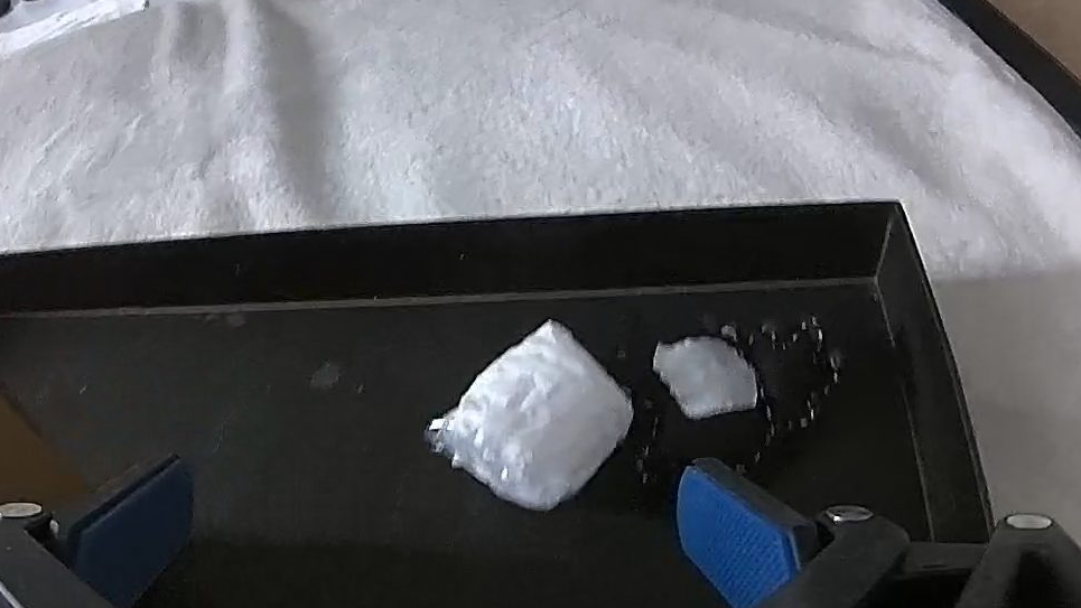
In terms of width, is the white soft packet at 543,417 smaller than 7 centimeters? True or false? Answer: true
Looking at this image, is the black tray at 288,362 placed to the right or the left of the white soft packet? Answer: left
